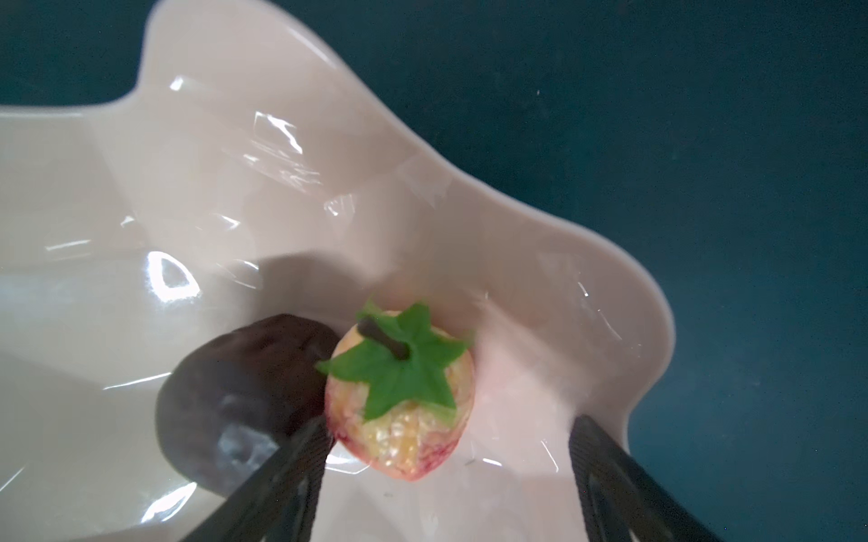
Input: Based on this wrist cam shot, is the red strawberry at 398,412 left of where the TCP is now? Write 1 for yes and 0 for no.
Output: 1
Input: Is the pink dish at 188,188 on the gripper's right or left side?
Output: Left.
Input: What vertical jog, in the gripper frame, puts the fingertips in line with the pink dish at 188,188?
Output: Up 6.5 centimeters.
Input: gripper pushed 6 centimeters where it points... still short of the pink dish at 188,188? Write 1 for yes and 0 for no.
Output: 0
